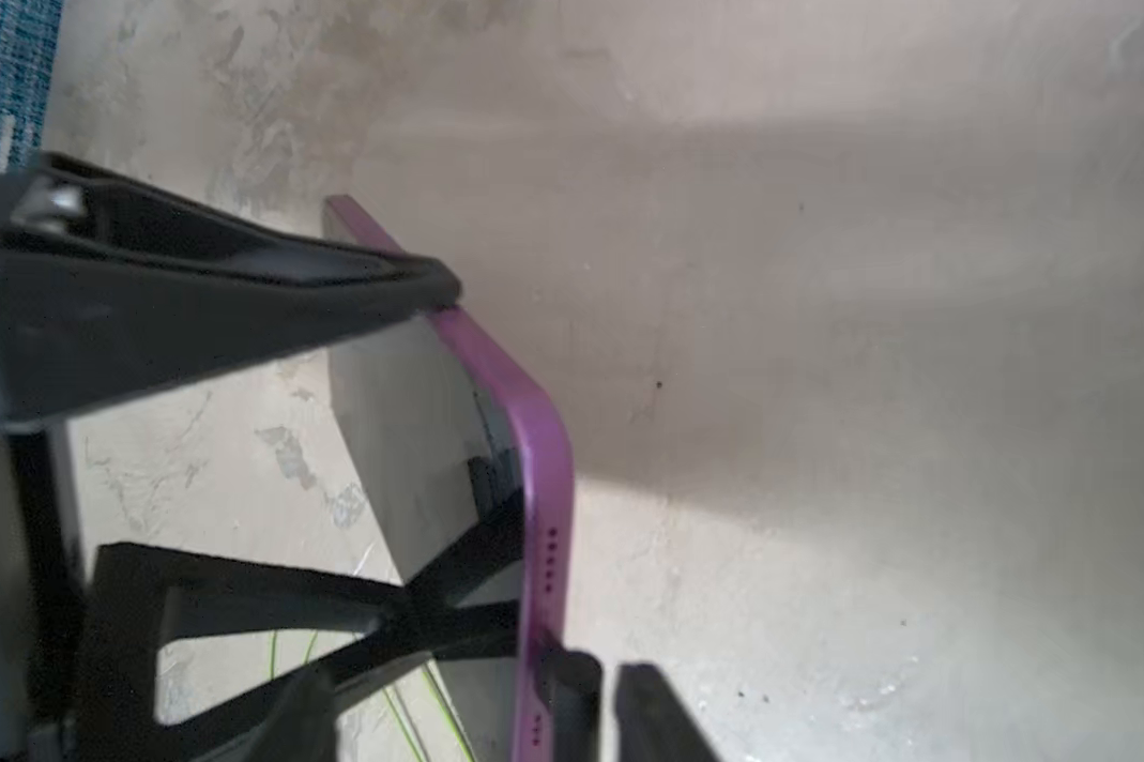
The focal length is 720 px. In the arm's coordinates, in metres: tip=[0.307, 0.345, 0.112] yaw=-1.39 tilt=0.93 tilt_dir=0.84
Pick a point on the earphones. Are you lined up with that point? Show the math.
Earphones: pixel (576, 742)
Where the gripper would land if lowered straight down: (546, 692)
Gap right in the image ≈ 0.002 m
Gap up in the image ≈ -0.006 m
Image right, in the arm's axes = (cos(yaw), sin(yaw)) = (cos(-1.39), sin(-1.39)) = (0.180, -0.984)
Image up, in the arm's axes = (-sin(yaw), cos(yaw)) = (0.984, 0.180)
Move = gap right × image right + gap up × image up = 0.002 × (0.180, -0.984) + (-0.006) × (0.984, 0.180) = (-0.006, -0.003) m
New position = tip + move = (0.307, 0.345) + (-0.006, -0.003) = (0.301, 0.342) m
Distance to move = √((-0.006)² + (-0.003)²) = 0.007 m
Lined up (within 0.02 m)? 0.007 < 0.02, so yes
